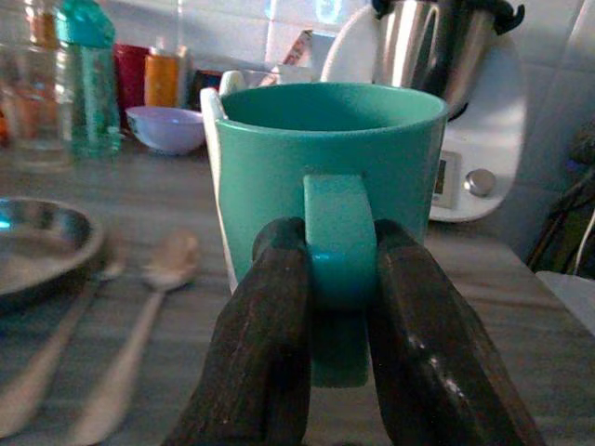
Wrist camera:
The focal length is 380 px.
So how far is the spot at pixel (140, 317) from the spot at pixel (369, 243)?
A. 228 millimeters B. 397 millimeters
=> A.
Okay, the spot at pixel (369, 243) versus the spot at pixel (29, 222): which one's closer to the camera?
A. the spot at pixel (369, 243) B. the spot at pixel (29, 222)
=> A.
How much farther from the viewer is the spot at pixel (103, 323) than the spot at pixel (381, 92)?
A. 62 millimeters B. 87 millimeters C. 44 millimeters
=> B.
Can you tell me whether the spot at pixel (140, 317) or the spot at pixel (256, 297) is closer to the camera?
A. the spot at pixel (256, 297) B. the spot at pixel (140, 317)
=> A.
From where this photo was taken, how far away is the spot at pixel (544, 423)?
A. 155 millimeters B. 349 millimeters C. 232 millimeters
=> C.
